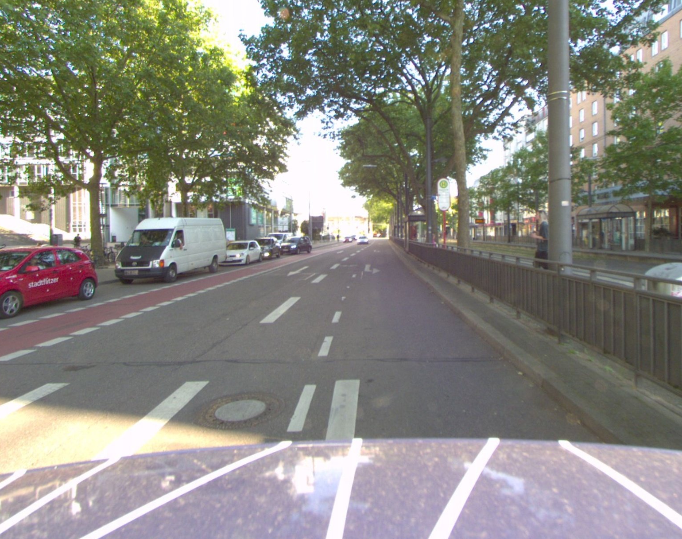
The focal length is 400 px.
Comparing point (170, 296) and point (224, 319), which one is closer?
point (224, 319)

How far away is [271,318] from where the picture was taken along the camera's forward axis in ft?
27.6

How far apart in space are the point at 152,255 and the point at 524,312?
12762mm

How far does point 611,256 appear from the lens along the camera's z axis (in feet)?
74.3

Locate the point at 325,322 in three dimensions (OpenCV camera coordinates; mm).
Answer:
(-292, 992, 7894)

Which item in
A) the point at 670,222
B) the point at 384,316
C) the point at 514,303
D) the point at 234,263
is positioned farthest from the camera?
the point at 670,222

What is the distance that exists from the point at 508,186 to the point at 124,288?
174ft

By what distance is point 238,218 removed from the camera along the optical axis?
5953cm

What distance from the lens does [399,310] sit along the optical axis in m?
8.74

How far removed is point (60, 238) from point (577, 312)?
59.4m

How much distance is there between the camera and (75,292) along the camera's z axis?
1072 cm

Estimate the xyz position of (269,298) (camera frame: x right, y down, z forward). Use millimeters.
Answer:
(-1926, 758, 11149)

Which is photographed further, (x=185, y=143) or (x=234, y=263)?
(x=185, y=143)

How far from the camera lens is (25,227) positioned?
5763 centimetres

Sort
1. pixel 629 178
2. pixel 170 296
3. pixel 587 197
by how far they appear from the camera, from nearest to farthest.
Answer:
pixel 170 296
pixel 629 178
pixel 587 197

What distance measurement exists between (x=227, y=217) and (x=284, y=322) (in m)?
54.6

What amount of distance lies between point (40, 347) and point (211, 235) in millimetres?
12117

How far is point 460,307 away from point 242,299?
19.7ft

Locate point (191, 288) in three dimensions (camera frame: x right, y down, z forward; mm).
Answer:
(-5045, 598, 14010)

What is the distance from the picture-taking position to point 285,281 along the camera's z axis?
15.2 m

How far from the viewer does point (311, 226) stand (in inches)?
2640

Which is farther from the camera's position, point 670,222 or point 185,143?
point 670,222

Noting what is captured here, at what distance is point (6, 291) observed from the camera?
8.72m
